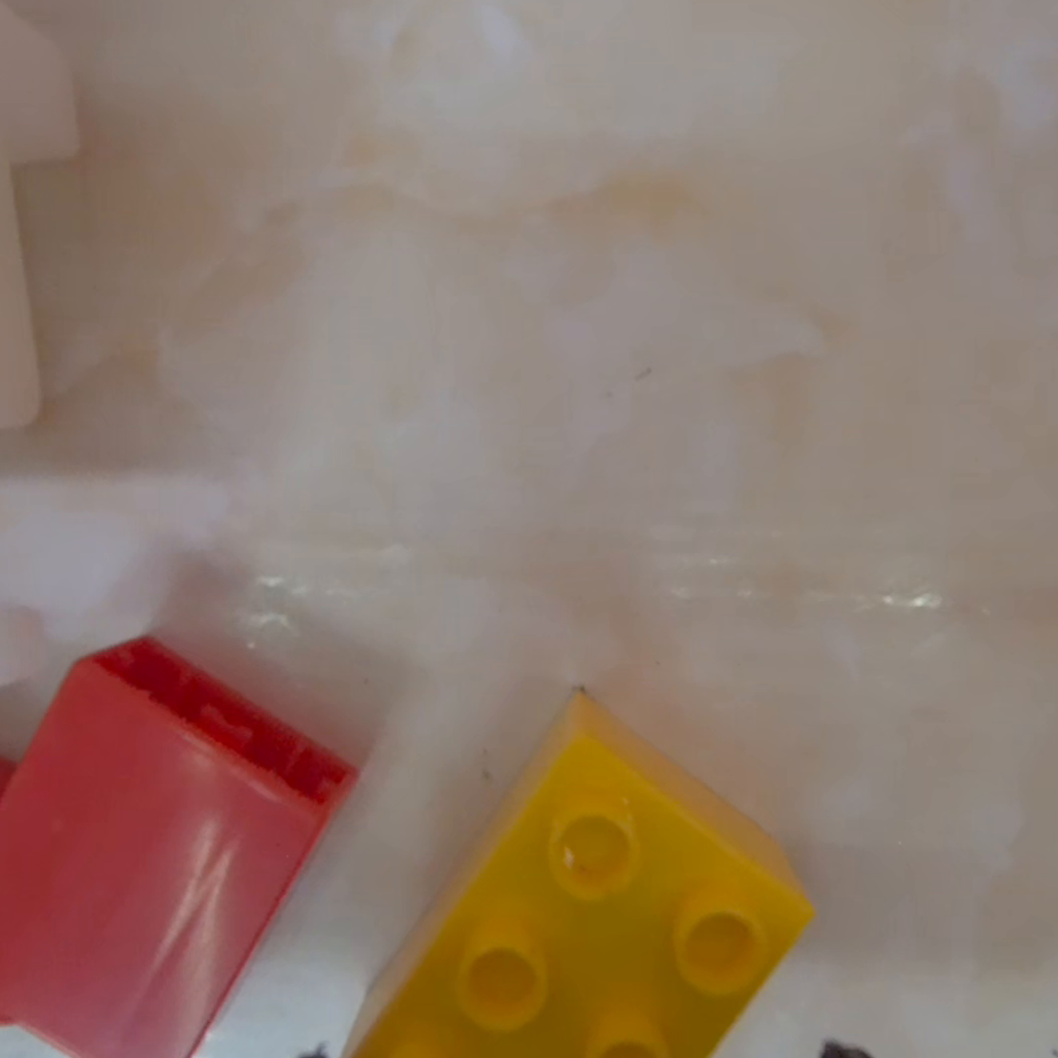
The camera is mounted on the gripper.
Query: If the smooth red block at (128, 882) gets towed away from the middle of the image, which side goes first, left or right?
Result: left
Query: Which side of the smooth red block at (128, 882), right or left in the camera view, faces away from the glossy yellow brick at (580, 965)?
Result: left
